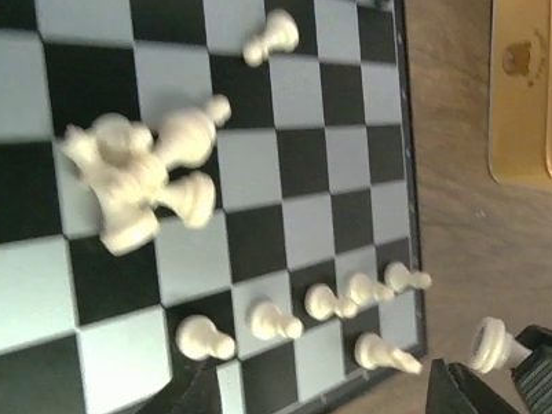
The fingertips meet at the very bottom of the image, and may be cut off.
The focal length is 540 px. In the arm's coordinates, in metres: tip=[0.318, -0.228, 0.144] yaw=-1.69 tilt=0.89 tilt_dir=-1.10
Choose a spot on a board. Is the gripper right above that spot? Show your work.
Board: pixel (24, 340)
Spot straight below the gripper: (68, 310)
Gap right in the picture ≈ -0.014 m
Gap up in the picture ≈ -0.008 m
Picture right, in the arm's axes = (cos(yaw), sin(yaw)) = (cos(-1.69), sin(-1.69)) = (-0.119, -0.993)
Picture up, in the arm's axes = (-sin(yaw), cos(yaw)) = (0.993, -0.119)
Move = gap right × picture right + gap up × picture up = -0.014 × (-0.119, -0.993) + (-0.008) × (0.993, -0.119) = (-0.006, 0.015) m
Target = tip + move = (0.318, -0.228) + (-0.006, 0.015) = (0.312, -0.213) m
Length of the move = √((-0.006)² + 0.015²) = 0.016 m
Lined up (within 0.02 m)? 0.016 < 0.02, so yes
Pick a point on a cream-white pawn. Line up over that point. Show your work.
Cream-white pawn: pixel (278, 36)
Spot straight below the gripper: (68, 310)
Gap right in the picture ≈ 0.081 m
Gap up in the picture ≈ 0.106 m
Picture right, in the arm's axes = (cos(yaw), sin(yaw)) = (cos(-1.69), sin(-1.69)) = (-0.119, -0.993)
Picture up, in the arm's axes = (-sin(yaw), cos(yaw)) = (0.993, -0.119)
Move = gap right × picture right + gap up × picture up = 0.081 × (-0.119, -0.993) + 0.106 × (0.993, -0.119) = (0.096, -0.093) m
Target = tip + move = (0.318, -0.228) + (0.096, -0.093) = (0.414, -0.321) m
Length of the move = √(0.096² + (-0.093)²) = 0.134 m
Lined up before moving (within 0.02 m)? 0.134 ≥ 0.02, so no
